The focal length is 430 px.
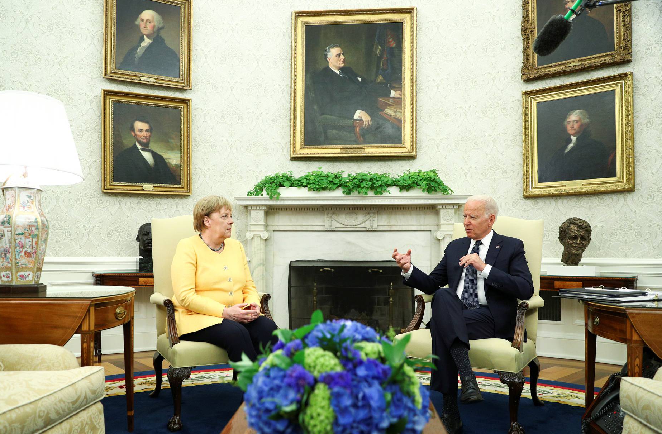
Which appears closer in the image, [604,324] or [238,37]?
[604,324]

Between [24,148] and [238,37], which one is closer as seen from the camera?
[24,148]

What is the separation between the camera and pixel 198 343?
2507mm

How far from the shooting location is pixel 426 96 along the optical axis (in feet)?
16.3

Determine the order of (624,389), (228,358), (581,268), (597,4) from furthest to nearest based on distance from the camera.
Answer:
1. (581,268)
2. (228,358)
3. (597,4)
4. (624,389)

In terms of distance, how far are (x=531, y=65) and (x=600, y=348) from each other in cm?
301

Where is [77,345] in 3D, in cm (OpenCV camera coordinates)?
(-262, 133, 444)

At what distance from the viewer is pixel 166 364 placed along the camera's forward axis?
4037 millimetres

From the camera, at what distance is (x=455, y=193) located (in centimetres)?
490

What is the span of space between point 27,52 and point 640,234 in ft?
21.2

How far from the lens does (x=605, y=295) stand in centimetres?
233

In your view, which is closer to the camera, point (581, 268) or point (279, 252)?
point (581, 268)

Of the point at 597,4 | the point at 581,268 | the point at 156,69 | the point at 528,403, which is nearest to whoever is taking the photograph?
the point at 597,4

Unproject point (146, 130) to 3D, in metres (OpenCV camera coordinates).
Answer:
(-2.04, -0.95, 4.75)

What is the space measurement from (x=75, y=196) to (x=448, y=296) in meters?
3.99

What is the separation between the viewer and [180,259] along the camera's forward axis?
8.77 ft

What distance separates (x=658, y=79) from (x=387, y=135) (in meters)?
2.66

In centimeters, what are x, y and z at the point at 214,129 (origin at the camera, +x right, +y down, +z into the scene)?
(-135, -101, 499)

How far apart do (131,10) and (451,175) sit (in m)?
4.00

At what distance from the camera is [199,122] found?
4967 millimetres

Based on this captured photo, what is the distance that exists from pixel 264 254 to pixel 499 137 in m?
2.93

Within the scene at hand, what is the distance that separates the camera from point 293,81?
4985 millimetres

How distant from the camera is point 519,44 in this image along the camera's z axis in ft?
15.7
